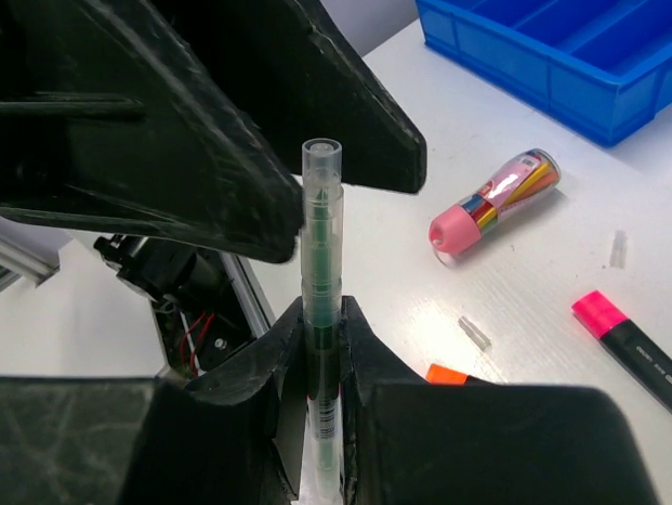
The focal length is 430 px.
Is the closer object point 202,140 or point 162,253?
point 202,140

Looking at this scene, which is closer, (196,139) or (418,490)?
(418,490)

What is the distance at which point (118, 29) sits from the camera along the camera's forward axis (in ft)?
0.23

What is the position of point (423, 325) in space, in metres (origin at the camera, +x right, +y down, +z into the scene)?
(0.082, 0.068, 0.398)

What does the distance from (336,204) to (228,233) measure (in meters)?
0.03

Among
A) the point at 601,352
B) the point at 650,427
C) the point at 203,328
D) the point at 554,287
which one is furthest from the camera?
the point at 203,328

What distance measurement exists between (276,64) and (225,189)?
0.175ft

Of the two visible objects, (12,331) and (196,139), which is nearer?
(196,139)

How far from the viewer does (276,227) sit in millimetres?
68

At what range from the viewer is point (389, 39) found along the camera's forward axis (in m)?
0.68

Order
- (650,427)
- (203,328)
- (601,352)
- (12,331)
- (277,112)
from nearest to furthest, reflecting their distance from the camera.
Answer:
(277,112), (650,427), (601,352), (203,328), (12,331)

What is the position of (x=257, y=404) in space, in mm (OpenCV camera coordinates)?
(-12, 23, 63)

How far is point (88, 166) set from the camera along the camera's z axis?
98mm

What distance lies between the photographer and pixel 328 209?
9.5 centimetres

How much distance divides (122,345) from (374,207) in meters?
0.36

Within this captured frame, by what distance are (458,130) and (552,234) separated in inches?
7.32

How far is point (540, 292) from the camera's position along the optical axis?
0.37 m

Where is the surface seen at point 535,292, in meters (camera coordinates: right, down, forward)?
(0.176, 0.035, 0.372)

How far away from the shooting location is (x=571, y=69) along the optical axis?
1.286 ft

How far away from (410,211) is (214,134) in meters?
0.42

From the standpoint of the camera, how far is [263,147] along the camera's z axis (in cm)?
6.9

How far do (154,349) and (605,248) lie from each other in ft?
1.63

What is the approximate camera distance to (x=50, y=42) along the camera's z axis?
87 millimetres
